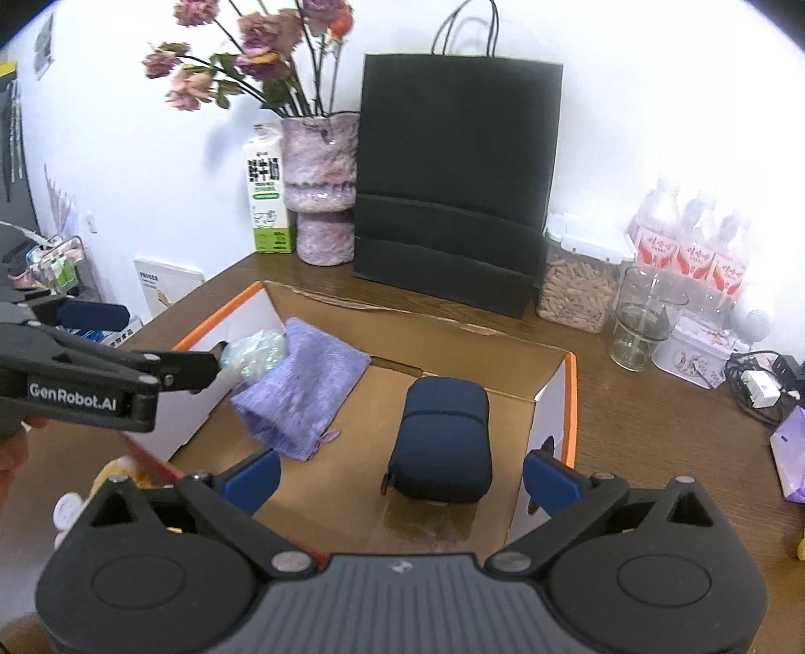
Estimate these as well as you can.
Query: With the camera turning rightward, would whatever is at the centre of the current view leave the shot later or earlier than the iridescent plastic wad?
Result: Later.
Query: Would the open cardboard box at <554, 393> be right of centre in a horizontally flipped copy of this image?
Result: No.
